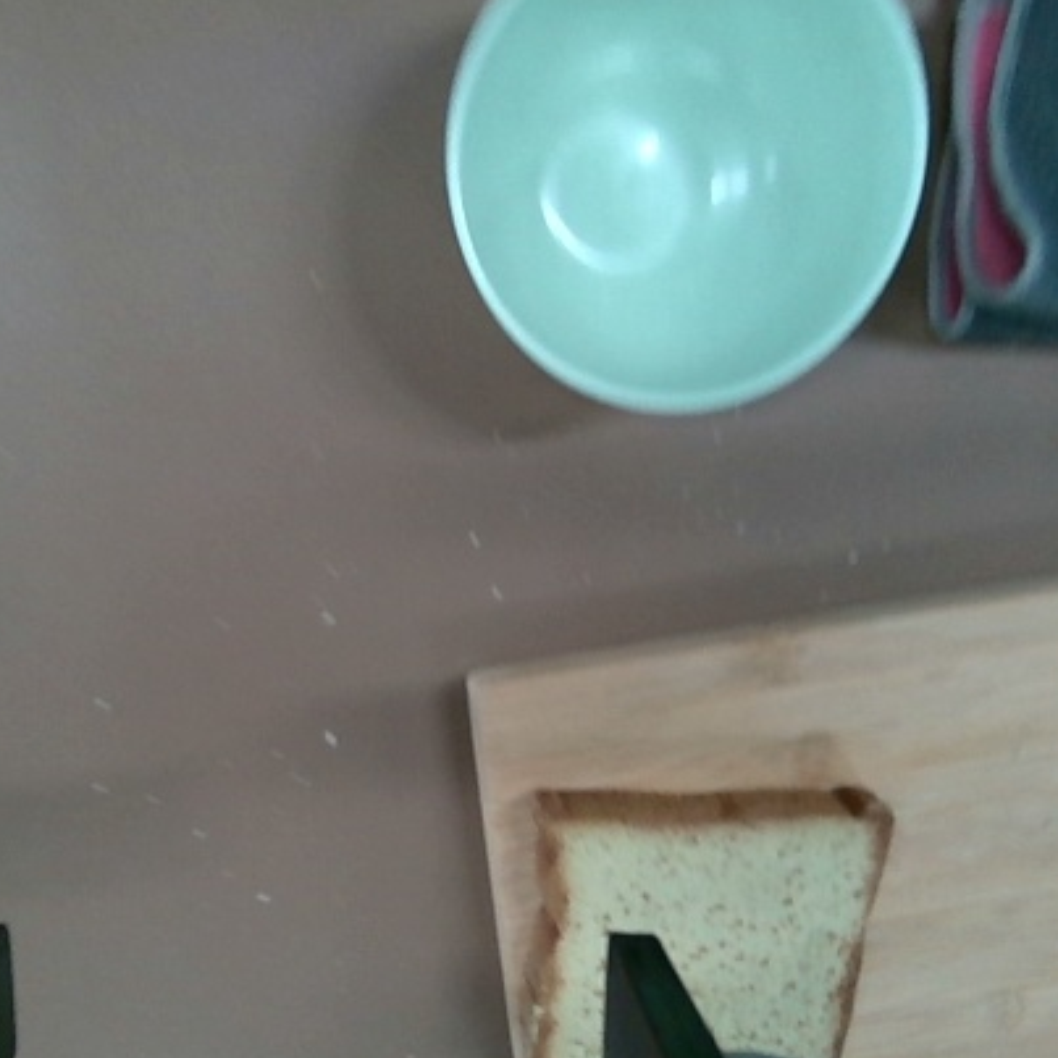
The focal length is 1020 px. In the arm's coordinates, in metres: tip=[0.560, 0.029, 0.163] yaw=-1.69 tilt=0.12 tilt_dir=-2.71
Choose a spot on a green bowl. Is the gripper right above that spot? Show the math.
Green bowl: pixel (689, 129)
Where the gripper would land: (312, 659)
Offset right in the image ~ 0.109 m
Offset up in the image ~ 0.156 m
Image right, in the arm's axes = (cos(yaw), sin(yaw)) = (cos(-1.69), sin(-1.69)) = (-0.119, -0.993)
Image up, in the arm's axes = (-sin(yaw), cos(yaw)) = (0.993, -0.119)
Move = offset right * image right + offset up * image up = 0.109 * (-0.119, -0.993) + 0.156 * (0.993, -0.119) = (0.142, -0.127) m
New position = tip + move = (0.560, 0.029) + (0.142, -0.127) = (0.702, -0.098) m
Length of the move = sqrt(0.142**2 + (-0.127)**2) = 0.191 m
Lined up (within 0.02 m)? 0.191 >= 0.02, so no
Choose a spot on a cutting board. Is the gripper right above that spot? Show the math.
Cutting board: pixel (1027, 909)
Where the gripper would land: (312, 659)
Offset right in the image ~ 0.248 m
Offset up in the image ~ -0.098 m
Image right, in the arm's axes = (cos(yaw), sin(yaw)) = (cos(-1.69), sin(-1.69)) = (-0.119, -0.993)
Image up, in the arm's axes = (-sin(yaw), cos(yaw)) = (0.993, -0.119)
Move = offset right * image right + offset up * image up = 0.248 * (-0.119, -0.993) + (-0.098) * (0.993, -0.119) = (-0.127, -0.235) m
New position = tip + move = (0.560, 0.029) + (-0.127, -0.235) = (0.433, -0.206) m
Length of the move = sqrt((-0.127)**2 + (-0.235)**2) = 0.267 m
Lined up (within 0.02 m)? 0.267 >= 0.02, so no
